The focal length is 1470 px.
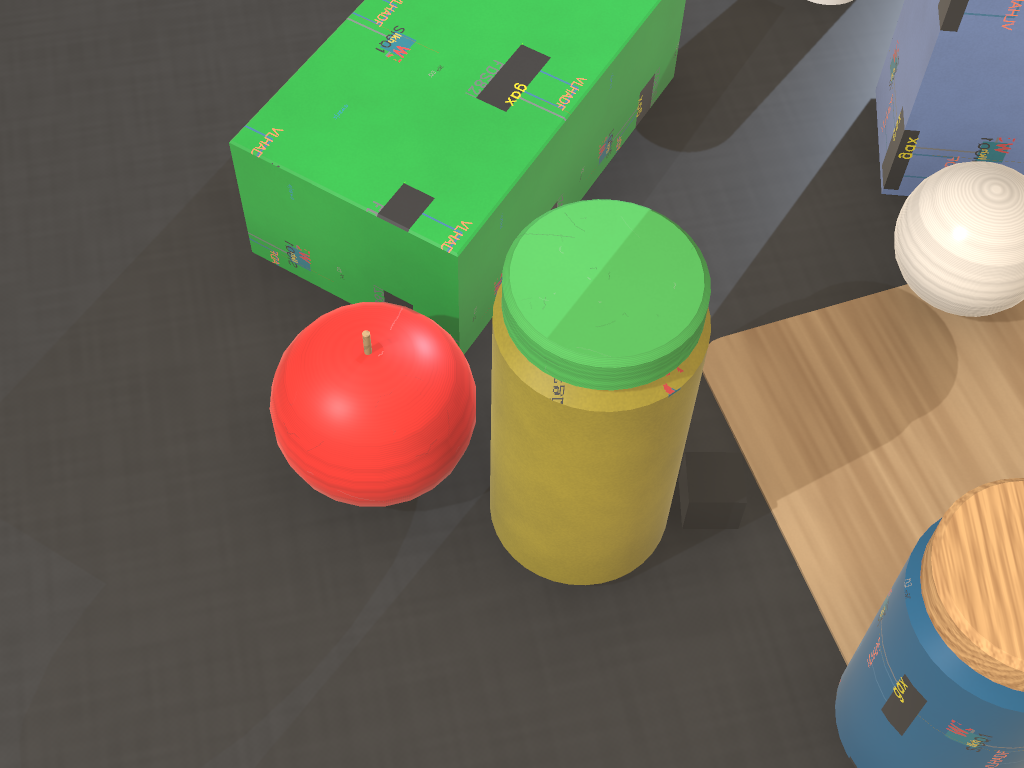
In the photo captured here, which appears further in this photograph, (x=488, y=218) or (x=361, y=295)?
(x=361, y=295)

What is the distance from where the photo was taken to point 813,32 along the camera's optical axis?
638 millimetres

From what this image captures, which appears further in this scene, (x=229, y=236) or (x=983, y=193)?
(x=229, y=236)

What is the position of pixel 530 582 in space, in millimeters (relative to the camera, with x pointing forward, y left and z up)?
(495, -6, -67)

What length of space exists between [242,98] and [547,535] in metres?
0.254

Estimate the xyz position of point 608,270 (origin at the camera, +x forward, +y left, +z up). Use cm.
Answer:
(39.6, -2.6, 3.1)

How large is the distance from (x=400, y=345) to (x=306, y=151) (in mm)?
88

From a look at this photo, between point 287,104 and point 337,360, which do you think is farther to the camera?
point 287,104

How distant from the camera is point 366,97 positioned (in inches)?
20.70

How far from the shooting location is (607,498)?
0.438m

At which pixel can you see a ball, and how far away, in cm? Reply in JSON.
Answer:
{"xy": [964, 239], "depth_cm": 51.4}

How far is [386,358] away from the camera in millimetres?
467

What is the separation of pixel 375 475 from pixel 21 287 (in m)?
0.180

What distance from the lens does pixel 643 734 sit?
1.535 feet

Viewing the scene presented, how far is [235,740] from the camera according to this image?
0.464m

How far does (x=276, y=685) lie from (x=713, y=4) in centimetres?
35.6

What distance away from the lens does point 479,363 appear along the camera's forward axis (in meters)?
0.542

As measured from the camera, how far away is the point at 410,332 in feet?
1.560
